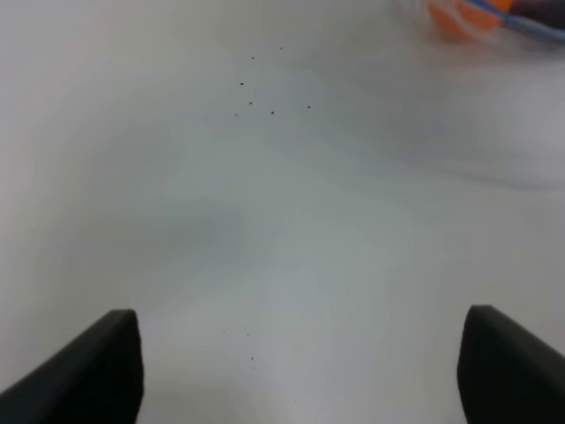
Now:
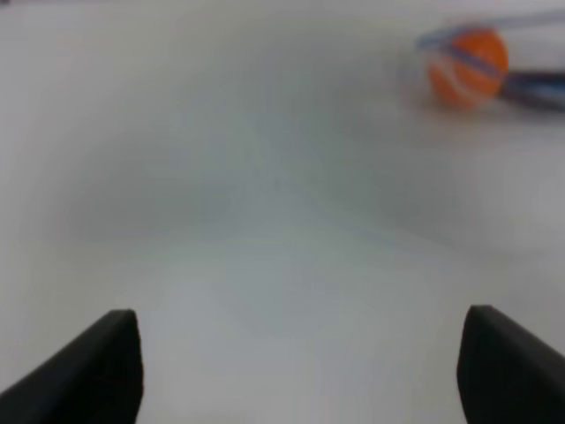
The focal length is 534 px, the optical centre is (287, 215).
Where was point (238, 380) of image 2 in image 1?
[230, 312]
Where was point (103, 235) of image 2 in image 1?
[84, 165]
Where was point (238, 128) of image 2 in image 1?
[232, 58]
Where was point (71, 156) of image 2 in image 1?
[51, 86]
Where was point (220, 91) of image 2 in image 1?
[212, 21]
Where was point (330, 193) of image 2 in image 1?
[331, 123]
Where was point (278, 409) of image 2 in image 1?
[274, 341]
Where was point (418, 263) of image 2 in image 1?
[427, 193]
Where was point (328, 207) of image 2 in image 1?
[329, 136]
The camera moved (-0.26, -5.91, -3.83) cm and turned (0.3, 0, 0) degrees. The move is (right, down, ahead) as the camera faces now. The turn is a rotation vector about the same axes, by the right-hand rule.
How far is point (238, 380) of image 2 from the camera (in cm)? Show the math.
Same point in image 1: (230, 312)
Lens distortion: small
Corrected for the turn = (230, 312) rotated by (-0.3, 0, 0) degrees = (230, 315)
Disparity in y = 315 - 380 = -65 px
Pixels from centre = 315 - 215 = 100 px
Depth = (focal length * move down - pixels from centre * move ahead) / disparity = (534 * (-5.91) - 100 * (-3.83)) / (-65) = (-3155.94 - (-383)) / (-65) = -2772.94 / (-65) = 42.7 cm
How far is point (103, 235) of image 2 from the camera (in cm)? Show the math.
Same point in image 1: (84, 165)
Lens distortion: small
Corrected for the turn = (84, 165) rotated by (-0.3, 0, 0) degrees = (84, 168)
Disparity in y = 168 - 235 = -67 px
Pixels from centre = 168 - 215 = -47 px
Depth = (focal length * move down - pixels from centre * move ahead) / disparity = (534 * (-5.91) - (-47) * (-3.83)) / (-67) = (-3155.94 - 180.01) / (-67) = -3335.95 / (-67) = 49.8 cm
